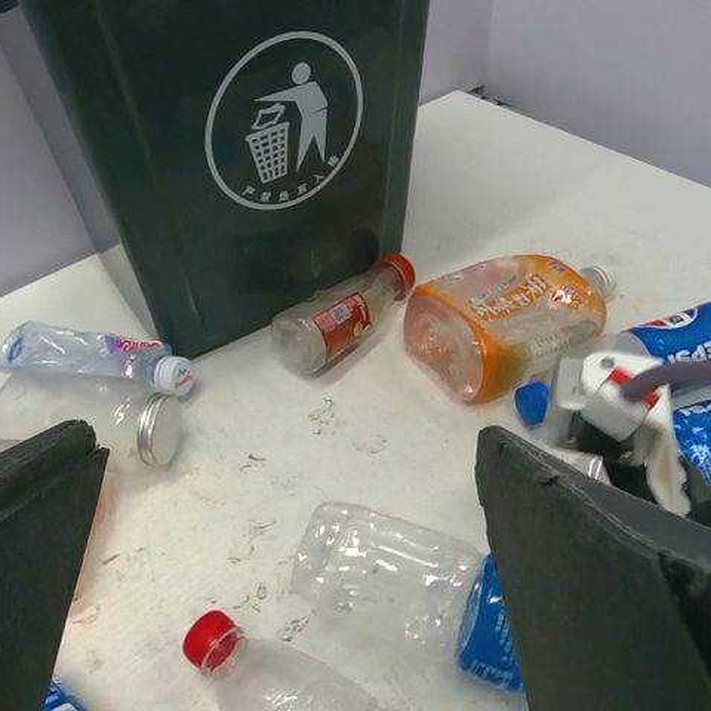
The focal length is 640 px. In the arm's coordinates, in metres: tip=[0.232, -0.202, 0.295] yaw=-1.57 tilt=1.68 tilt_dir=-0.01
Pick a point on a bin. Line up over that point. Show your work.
Bin: at (126, 165)
Where the gripper would land: below the image
Gap right in the image ≈ -0.121 m
Gap up in the image ≈ 0.293 m
Image right, in the arm's axes = (cos(yaw), sin(yaw)) = (cos(-1.57), sin(-1.57)) = (0.001, -1.000)
Image up, in the arm's axes = (-sin(yaw), cos(yaw)) = (1.000, 0.001)
Move = gap right * image right + gap up * image up = -0.121 * (0.001, -1.000) + 0.293 * (1.000, 0.001) = (0.293, 0.121) m
Goal = tip + move = (0.232, -0.202) + (0.293, 0.121) = (0.525, -0.081) m
Length of the move = sqrt(0.293^2 + 0.121^2) = 0.317 m
Already lined up (within 0.02 m)? 0.317 >= 0.02, so no
